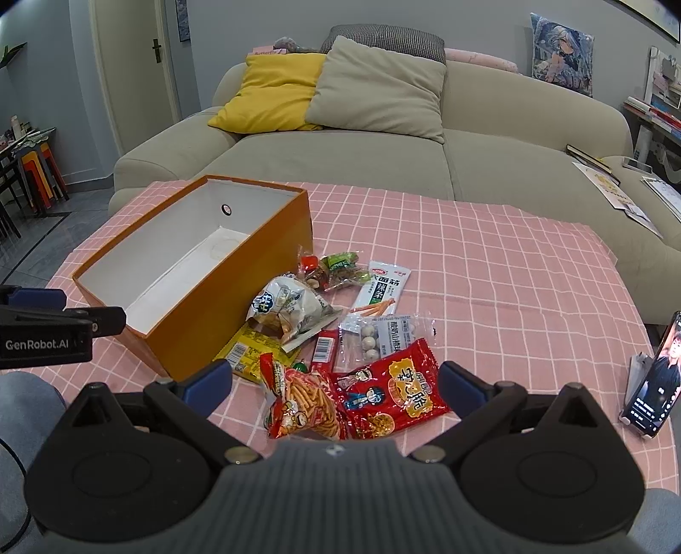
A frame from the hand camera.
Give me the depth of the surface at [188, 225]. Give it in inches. I'd say 19.9 inches.
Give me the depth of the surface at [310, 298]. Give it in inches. I'd say 14.1 inches.
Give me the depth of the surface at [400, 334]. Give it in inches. I'd say 14.3 inches.
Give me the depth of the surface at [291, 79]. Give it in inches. I'd say 38.1 inches.
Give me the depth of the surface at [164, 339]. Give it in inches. I'd say 10.7 inches.
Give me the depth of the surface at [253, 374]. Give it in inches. I'd say 13.2 inches.
